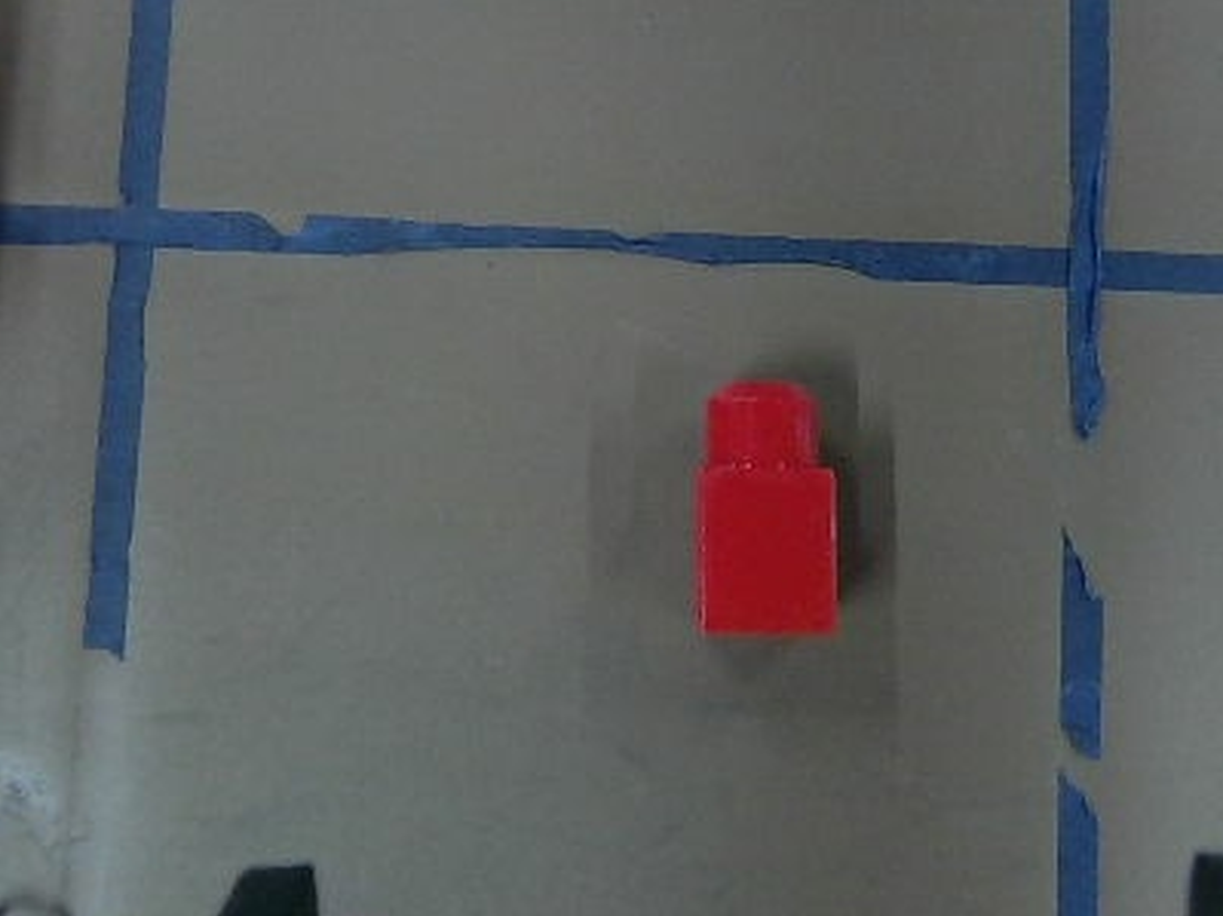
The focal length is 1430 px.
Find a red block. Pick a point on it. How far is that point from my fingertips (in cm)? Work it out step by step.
Where the fingertips would meet: at (745, 892), depth ≈ 16.0 cm
Red block: at (767, 500), depth ≈ 31.8 cm
Forward = object depth - fingertip depth = 31.8 - 16.0 = 15.8 cm
Right of the fingertips ≈ 1.7 cm
Down from the fingertips ≈ -3.1 cm
Straight-line distance = √(forward² + right² + down²) = √(15.8² + 1.7² + (-3.1)²) = 16.2 cm
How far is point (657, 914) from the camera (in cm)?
34.4
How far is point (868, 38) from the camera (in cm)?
35.8
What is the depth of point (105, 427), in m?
0.35
